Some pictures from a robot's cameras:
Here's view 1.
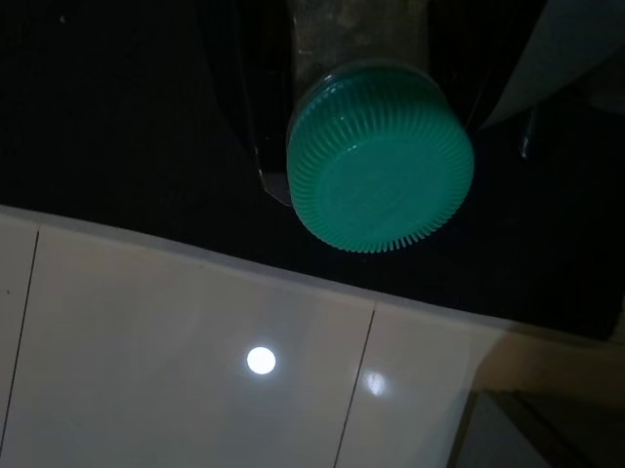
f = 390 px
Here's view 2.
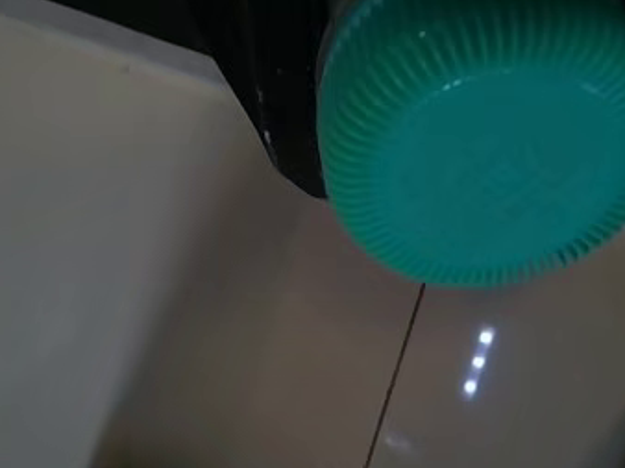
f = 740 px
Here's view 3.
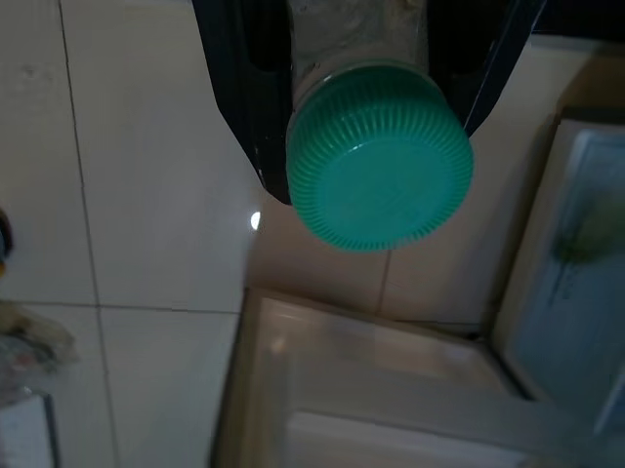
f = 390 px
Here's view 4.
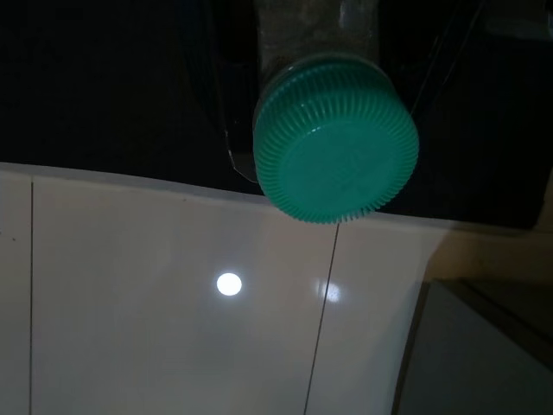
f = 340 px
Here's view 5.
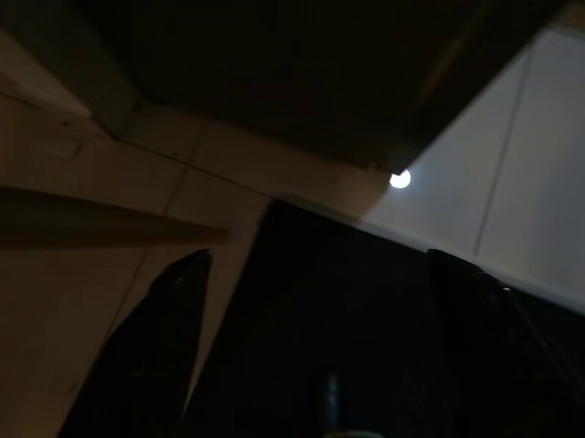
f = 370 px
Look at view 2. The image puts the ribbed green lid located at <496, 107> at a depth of 6.3cm.
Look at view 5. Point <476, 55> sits 35.0cm from the camera.
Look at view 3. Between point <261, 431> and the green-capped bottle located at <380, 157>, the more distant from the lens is point <261, 431>.
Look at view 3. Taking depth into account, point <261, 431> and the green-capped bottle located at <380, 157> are 44.1cm apart.
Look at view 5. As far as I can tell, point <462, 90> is 40.3cm from the camera.
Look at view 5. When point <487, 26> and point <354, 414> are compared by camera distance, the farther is point <354, 414>.
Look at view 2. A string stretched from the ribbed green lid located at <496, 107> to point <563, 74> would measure 0.6cm.
